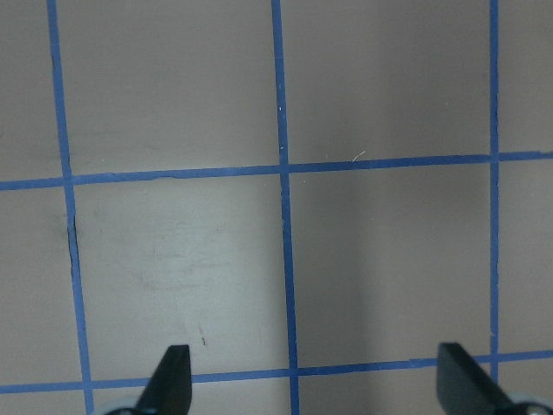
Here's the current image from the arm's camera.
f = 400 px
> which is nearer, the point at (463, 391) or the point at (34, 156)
the point at (463, 391)
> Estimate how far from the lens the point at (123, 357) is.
about 46.9 cm
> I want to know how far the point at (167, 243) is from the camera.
about 45.8 cm
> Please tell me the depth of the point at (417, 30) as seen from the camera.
about 44.1 cm
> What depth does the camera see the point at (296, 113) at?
about 44.7 cm
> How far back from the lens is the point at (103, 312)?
about 46.4 cm
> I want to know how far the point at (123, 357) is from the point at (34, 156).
about 24.7 cm
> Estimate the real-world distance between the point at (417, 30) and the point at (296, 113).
about 16.1 cm
